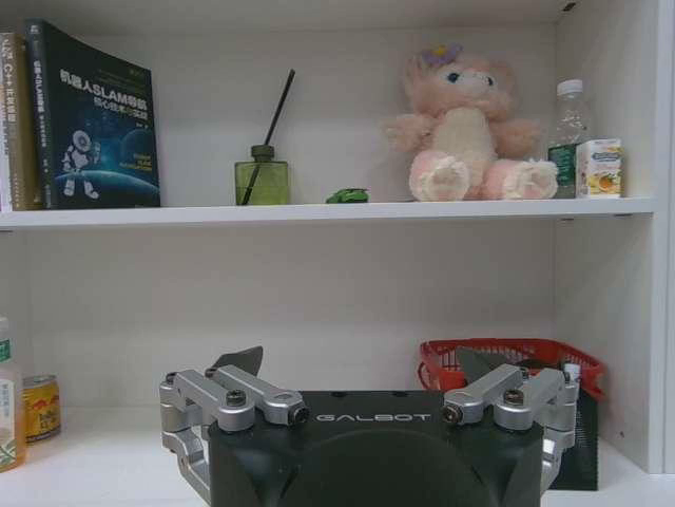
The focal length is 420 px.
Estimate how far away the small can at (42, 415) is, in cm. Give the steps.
Physical size ≈ 9.6 cm
Opposite edges: (39, 375), (44, 438)
Size in pixels = √((44 − 39)² + (438 − 375)²) = 63 px
Distance = focal length × physical size / size in pixels = 420 × 9.6 / 63 = 64.0 cm
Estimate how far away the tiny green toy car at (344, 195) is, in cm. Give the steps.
Physical size ≈ 4.9 cm
Opposite edges: (331, 195), (367, 195)
Size in pixels = 367 − 331 = 36 px
Distance = focal length × physical size / size in pixels = 420 × 4.9 / 36 = 57.2 cm
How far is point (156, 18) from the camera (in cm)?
66.4
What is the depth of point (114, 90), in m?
0.651
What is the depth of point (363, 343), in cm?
74.7
